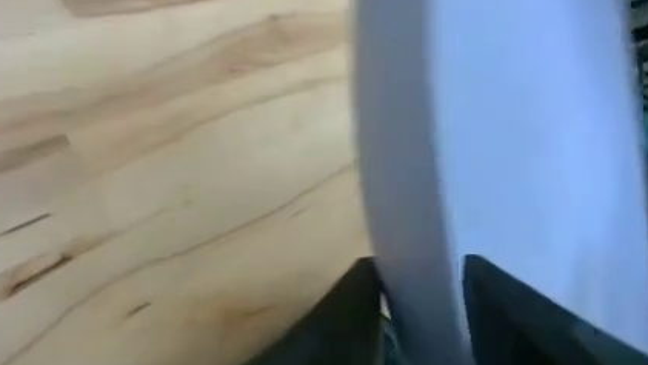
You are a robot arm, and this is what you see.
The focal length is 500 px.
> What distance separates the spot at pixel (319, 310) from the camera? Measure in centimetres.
7.8 centimetres or so.
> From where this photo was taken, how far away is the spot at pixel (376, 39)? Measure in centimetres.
The camera is 9.6 centimetres from the spot at pixel (376, 39).
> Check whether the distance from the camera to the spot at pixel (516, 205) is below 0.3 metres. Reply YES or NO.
YES
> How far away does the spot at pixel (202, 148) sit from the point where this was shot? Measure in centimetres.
Close to 27.7 centimetres.
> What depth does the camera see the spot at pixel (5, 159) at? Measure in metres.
Maybe 0.217 metres.
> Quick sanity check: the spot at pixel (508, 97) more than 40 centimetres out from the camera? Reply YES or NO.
NO
